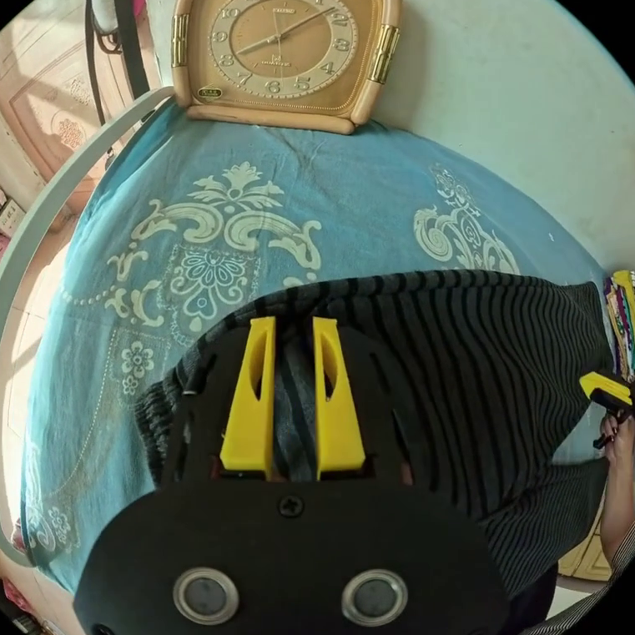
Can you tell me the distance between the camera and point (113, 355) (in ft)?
0.933

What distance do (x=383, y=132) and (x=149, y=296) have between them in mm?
829

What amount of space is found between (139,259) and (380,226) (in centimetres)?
48.3

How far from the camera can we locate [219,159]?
0.464 meters

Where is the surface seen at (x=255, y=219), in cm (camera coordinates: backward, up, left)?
(-42.2, 19.0, 11.6)

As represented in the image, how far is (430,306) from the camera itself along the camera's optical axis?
392 mm

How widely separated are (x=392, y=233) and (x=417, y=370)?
0.954 ft

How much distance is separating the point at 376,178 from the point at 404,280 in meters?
0.334

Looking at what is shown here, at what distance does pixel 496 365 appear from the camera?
1.220 ft

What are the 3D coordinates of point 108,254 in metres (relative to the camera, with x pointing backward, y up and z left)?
(-0.332, 0.131, 0.400)

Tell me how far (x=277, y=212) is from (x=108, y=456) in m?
0.534

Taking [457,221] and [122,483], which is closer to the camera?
[122,483]

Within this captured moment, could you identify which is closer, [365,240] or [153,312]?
[153,312]

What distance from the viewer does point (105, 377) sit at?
0.886 ft

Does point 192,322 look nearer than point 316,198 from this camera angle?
Yes

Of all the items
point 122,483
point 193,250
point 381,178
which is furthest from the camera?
point 381,178

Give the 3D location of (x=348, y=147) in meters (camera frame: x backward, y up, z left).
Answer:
(-0.562, 0.476, -0.097)

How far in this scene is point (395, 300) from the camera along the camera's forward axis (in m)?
0.373

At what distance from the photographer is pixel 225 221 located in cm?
40.9

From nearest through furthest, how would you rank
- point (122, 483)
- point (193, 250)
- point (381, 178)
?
1. point (122, 483)
2. point (193, 250)
3. point (381, 178)

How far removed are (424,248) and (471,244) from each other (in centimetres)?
17.9

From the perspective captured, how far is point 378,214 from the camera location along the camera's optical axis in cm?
48.7

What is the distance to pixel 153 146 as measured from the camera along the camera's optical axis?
44.8 cm
